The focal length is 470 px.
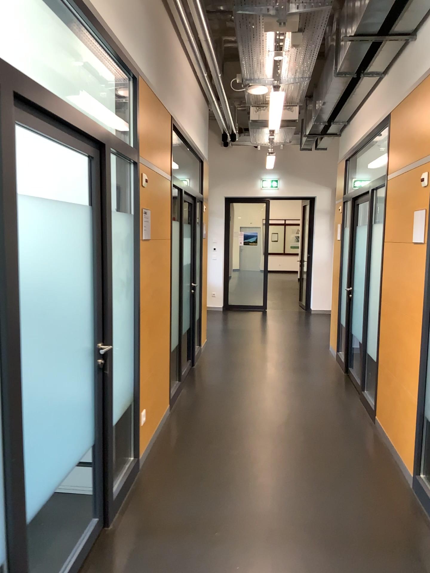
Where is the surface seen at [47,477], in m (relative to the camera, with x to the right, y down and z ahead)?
(-0.71, 0.84, 2.03)

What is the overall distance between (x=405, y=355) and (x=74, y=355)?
231 centimetres

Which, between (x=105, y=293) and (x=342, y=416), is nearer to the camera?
(x=105, y=293)

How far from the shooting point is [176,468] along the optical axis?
3.25 m

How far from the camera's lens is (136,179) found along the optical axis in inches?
121

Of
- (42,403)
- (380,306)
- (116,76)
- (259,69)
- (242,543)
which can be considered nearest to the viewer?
(42,403)

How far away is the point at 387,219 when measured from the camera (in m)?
3.76

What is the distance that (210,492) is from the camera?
2934mm

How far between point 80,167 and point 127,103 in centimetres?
69

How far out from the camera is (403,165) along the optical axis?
11.5 ft

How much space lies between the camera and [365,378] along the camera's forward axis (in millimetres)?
4734

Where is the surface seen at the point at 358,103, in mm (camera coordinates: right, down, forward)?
(1456, -1790, 4789)

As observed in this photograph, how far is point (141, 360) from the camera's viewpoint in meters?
3.49

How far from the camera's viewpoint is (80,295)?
91.0 inches

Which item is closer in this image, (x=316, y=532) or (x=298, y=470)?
(x=316, y=532)

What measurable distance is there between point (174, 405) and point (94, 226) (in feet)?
8.11

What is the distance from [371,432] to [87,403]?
97.4 inches

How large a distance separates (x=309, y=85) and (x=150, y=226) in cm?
257

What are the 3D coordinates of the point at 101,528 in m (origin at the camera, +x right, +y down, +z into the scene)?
(-0.60, 1.31, 2.51)

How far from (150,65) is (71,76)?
592mm

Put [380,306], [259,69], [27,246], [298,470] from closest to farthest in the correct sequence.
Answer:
1. [27,246]
2. [298,470]
3. [380,306]
4. [259,69]

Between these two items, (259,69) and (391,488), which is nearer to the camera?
(391,488)

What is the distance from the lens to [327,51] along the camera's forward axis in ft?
13.3
